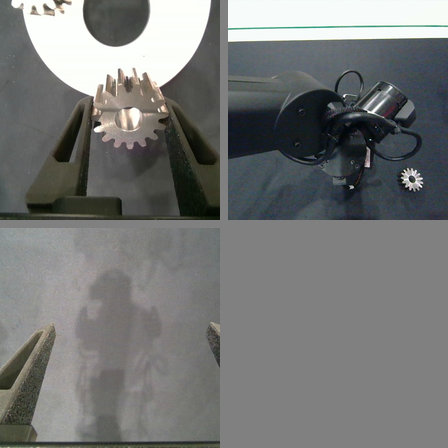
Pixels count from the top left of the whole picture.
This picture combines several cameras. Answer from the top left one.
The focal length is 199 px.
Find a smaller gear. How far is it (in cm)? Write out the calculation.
Pixel: (129, 113)
Edge pixels: (93, 103), (168, 113)
Span in the image = sqrt((168 - 93)**2 + (113 - 103)**2) = 76 px
Actual span ~ 4.0 cm
Distance = focal length * actual span / span in the image = 199 * 4.0 / 76 = 10.5 cm
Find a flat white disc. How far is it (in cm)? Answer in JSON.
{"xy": [55, 43], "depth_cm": 15.8}
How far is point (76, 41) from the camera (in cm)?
15.8
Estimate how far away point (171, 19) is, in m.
0.15
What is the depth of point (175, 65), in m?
0.16
